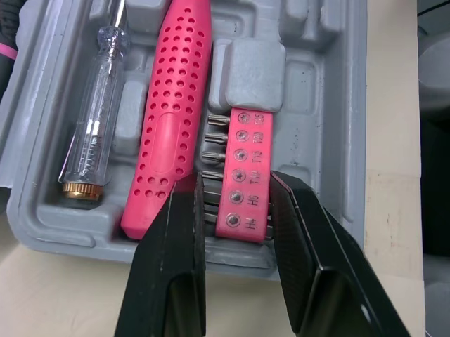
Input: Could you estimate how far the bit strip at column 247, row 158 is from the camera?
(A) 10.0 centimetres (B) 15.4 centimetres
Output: A
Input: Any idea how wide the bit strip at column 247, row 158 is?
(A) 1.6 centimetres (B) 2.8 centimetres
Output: A
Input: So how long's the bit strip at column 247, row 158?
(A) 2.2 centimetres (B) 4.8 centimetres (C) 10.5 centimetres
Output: B
